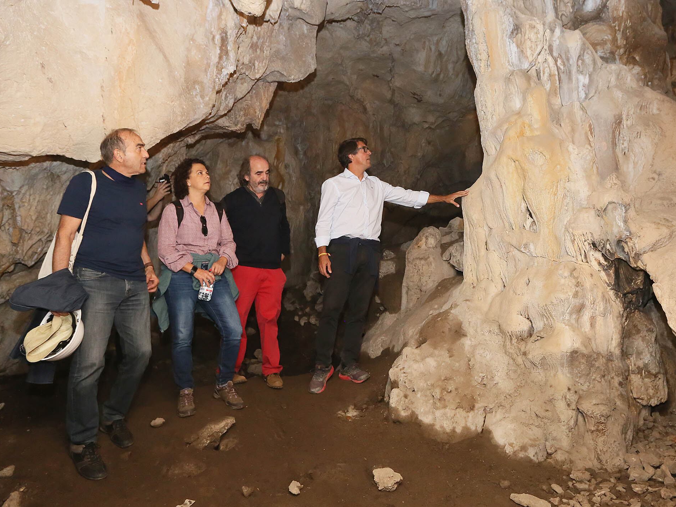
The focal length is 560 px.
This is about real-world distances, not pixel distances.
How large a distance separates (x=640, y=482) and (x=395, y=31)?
578cm

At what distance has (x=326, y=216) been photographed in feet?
16.4

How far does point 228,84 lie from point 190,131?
0.65 metres

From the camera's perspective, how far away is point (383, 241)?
8.92 m

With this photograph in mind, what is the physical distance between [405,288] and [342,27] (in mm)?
3399

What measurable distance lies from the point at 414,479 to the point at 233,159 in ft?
16.4

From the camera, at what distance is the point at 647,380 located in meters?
4.15

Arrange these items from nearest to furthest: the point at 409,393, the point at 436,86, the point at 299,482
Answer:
the point at 299,482, the point at 409,393, the point at 436,86

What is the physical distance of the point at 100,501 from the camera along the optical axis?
3.48 metres

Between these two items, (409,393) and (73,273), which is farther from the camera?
(409,393)

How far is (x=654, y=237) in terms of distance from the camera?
11.8ft

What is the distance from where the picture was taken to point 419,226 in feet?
31.1

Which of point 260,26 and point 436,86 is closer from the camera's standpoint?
point 260,26

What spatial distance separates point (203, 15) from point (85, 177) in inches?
69.2

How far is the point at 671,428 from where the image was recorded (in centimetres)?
427

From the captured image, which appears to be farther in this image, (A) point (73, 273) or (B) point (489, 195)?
(B) point (489, 195)

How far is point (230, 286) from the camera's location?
475cm

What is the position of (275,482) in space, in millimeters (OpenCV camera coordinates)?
(-414, 1524, 3748)

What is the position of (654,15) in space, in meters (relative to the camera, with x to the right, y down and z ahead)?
(3.01, -2.26, 5.29)

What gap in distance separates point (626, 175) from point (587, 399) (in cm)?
178

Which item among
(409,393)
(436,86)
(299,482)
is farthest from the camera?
(436,86)

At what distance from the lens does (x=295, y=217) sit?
27.3 feet

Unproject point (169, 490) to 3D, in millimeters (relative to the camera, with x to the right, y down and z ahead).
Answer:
(-1077, 1515, 3613)
